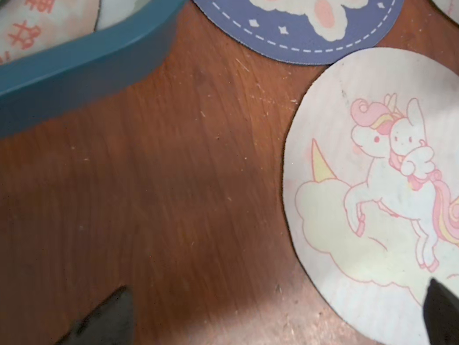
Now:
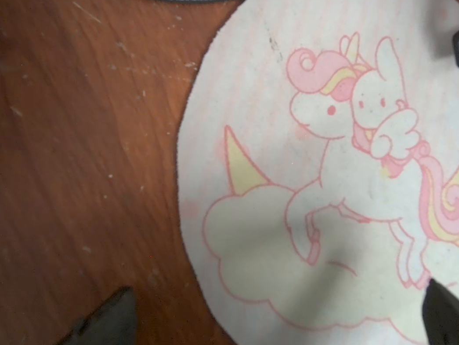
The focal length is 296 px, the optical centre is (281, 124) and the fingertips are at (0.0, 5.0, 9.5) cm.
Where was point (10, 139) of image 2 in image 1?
[198, 128]
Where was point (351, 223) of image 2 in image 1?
[385, 215]
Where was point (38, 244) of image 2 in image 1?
[205, 190]
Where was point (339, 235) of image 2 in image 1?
[377, 221]
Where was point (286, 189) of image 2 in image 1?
[345, 184]
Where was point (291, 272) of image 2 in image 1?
[345, 238]
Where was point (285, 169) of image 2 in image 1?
[345, 171]
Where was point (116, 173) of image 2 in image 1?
[248, 157]
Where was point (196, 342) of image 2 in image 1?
[283, 271]
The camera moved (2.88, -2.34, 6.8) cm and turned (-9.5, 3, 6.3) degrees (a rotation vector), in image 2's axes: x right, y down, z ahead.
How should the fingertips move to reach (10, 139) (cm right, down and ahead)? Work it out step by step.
Same point in image 1: (198, 128)
Lens distortion: small
Corrected for the turn = (198, 128) rotated by (9.5, -3, -6.3) degrees = (178, 89)
Parallax in x = 178 - 10 = 168 px
Pixels from centre = 178 - 281 = -103 px
Depth = (focal length * move right - pixels from centre * move ahead) / parallax = (296 * 2.88 - (-103) * 6.8) / 168 = (852.48 - (-700.4)) / 168 = 1552.88 / 168 = 9.2 cm
Right of the camera = (x - centre x) * depth / focal length = (10 - 281) * 9.2 / 296 = -8.4 cm
Down from the camera = (y - centre y) * depth / focal length = (139 - 124) * 9.2 / 296 = 0.5 cm
Offset = (right, down, depth) - fingertips = (-8.4, 0.5, 9.2) - (0.0, 5.0, 9.5) = (-8.4, -4.5, -0.3) cm
Between the fingers? no
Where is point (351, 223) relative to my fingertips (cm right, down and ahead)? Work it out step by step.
Same point in image 1: (385, 215)
Lens distortion: small
Corrected for the turn = (385, 215) rotated by (9.5, -3, -6.3) degrees = (371, 152)
Parallax in y = 152 - 223 = -71 px
Pixels from centre = 152 - 124 = 28 px
Depth = (focal length * move down - pixels from centre * move ahead) / parallax = (296 * (-2.34) - 28 * 6.8) / (-71) = (-692.64 - 190.4) / (-71) = -883.04 / (-71) = 12.4 cm
Right of the camera: about 2.9 cm
Down from the camera: about 3.9 cm
Offset = (right, down, depth) - fingertips = (2.9, 3.9, 12.4) - (0.0, 5.0, 9.5) = (2.9, -1.1, 2.9) cm
Between the fingers? no
